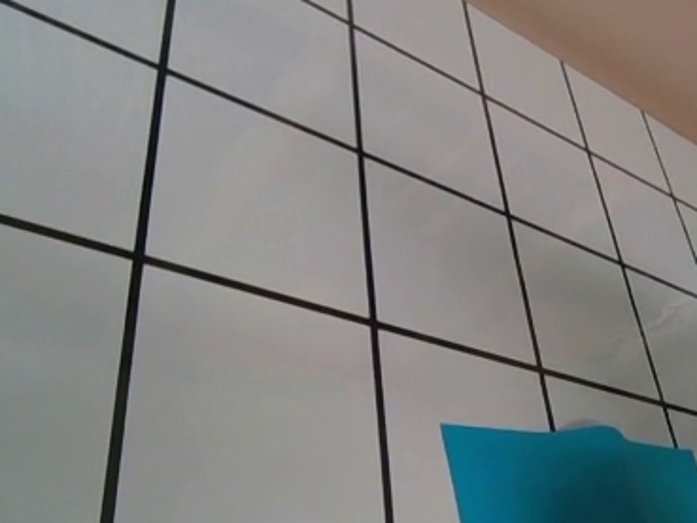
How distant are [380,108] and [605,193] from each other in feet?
0.630

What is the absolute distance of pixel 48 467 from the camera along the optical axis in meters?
0.219

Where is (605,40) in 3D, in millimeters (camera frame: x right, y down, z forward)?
(210, -181, 600)

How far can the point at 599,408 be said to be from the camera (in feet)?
1.224

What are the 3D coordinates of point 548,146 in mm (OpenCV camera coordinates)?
(134, -77, 494)

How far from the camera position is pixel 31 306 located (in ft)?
0.800

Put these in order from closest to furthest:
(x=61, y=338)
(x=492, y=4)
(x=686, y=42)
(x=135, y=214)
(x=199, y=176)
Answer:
1. (x=61, y=338)
2. (x=135, y=214)
3. (x=199, y=176)
4. (x=492, y=4)
5. (x=686, y=42)

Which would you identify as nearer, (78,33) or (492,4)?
(78,33)

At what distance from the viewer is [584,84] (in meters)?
0.586

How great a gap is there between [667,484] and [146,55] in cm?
32.5

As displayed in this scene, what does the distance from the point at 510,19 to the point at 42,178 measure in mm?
402

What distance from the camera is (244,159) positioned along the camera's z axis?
33.0cm

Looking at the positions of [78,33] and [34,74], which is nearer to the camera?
[34,74]

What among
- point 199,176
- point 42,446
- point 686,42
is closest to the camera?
point 42,446

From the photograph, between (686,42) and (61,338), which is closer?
(61,338)

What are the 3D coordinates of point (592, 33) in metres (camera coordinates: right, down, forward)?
(0.196, -0.184, 0.593)

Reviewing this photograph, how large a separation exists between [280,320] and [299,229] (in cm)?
4.9

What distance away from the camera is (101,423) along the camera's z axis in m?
0.234

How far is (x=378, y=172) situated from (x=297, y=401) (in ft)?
0.466

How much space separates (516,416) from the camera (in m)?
0.335

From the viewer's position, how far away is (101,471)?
0.227 meters

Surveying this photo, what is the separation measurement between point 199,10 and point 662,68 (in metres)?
0.430

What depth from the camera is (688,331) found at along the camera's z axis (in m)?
0.471
